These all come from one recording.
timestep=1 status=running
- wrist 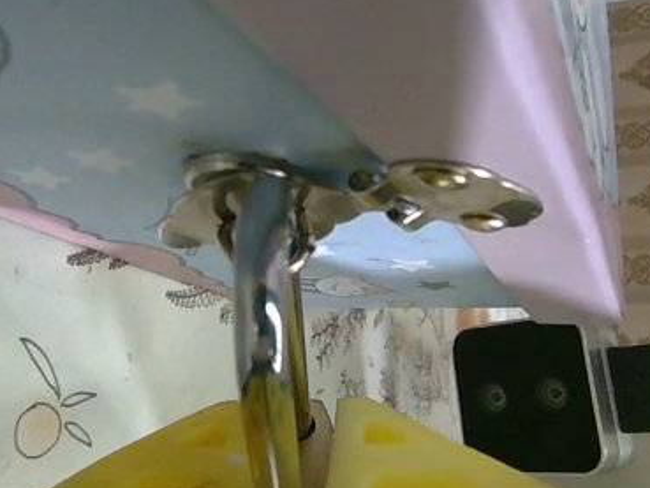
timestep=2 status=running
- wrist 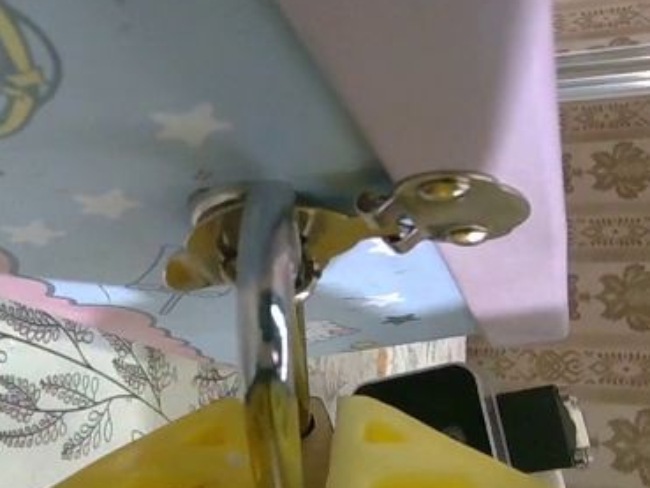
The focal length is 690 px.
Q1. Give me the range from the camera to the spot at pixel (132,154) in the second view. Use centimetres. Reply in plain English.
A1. Measured from the camera, the spot at pixel (132,154) in the second view is 7.0 cm away.

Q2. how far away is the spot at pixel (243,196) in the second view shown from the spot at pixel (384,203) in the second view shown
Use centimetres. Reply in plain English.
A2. The 3D distance between the spot at pixel (384,203) in the second view shown and the spot at pixel (243,196) in the second view shown comes to 1.6 cm.

